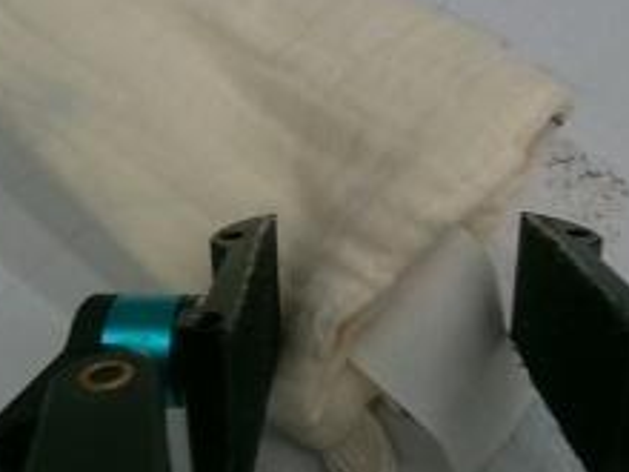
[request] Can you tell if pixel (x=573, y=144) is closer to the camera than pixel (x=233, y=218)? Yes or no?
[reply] No.
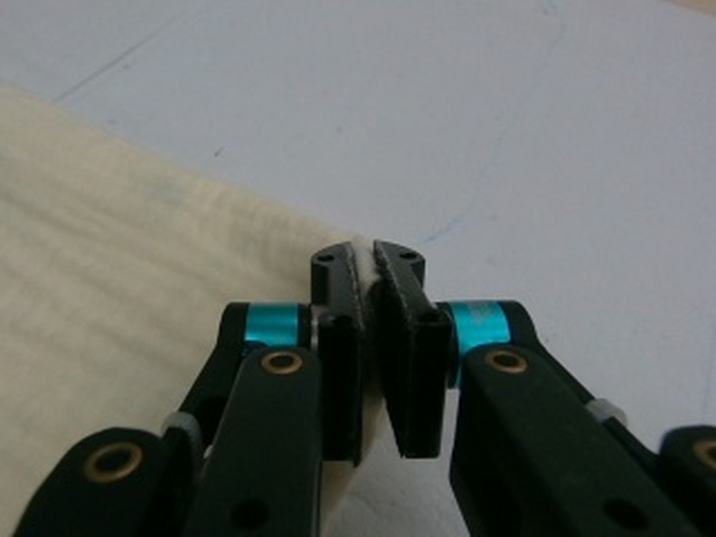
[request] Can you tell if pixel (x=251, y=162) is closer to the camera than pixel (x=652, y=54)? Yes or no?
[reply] Yes.
